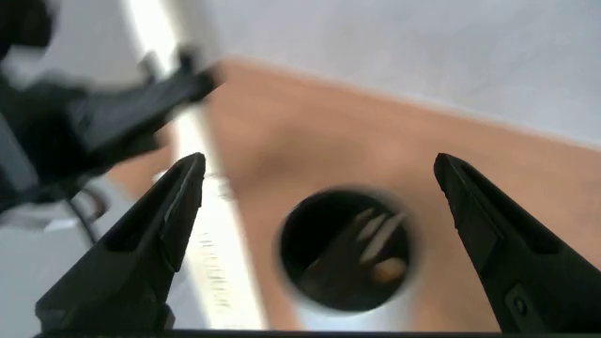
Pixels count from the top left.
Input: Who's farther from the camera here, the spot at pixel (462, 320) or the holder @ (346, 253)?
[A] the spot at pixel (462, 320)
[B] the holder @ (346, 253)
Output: A
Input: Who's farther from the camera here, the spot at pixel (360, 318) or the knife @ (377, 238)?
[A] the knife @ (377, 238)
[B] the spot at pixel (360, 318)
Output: A
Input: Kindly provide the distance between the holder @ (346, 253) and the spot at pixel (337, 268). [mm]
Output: 18 mm.
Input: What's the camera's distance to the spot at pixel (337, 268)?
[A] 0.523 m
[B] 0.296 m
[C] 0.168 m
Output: B
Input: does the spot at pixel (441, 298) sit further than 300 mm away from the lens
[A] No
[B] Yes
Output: B
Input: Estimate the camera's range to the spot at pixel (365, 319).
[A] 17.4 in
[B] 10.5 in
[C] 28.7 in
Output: B
